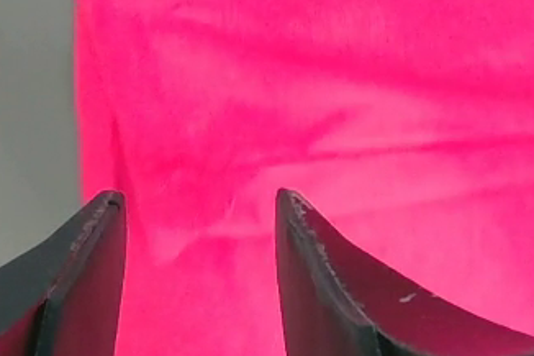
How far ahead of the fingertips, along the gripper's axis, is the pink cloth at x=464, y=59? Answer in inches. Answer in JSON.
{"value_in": 3.7}
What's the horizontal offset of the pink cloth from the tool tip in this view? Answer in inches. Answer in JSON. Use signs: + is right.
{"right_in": 4.0}
